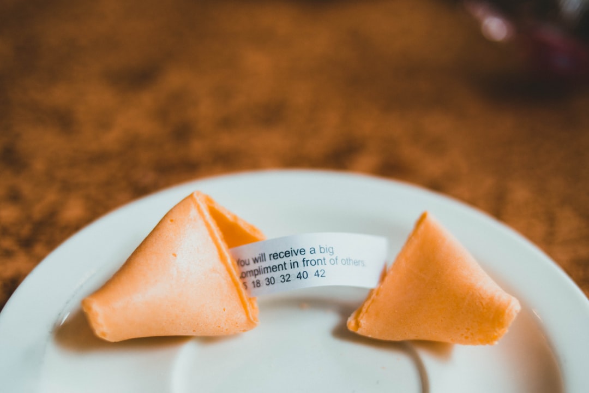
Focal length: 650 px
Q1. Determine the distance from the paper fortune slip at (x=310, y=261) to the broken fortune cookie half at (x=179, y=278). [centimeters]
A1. About 3.2 cm

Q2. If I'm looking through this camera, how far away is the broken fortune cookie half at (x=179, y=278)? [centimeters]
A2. About 15.2 cm

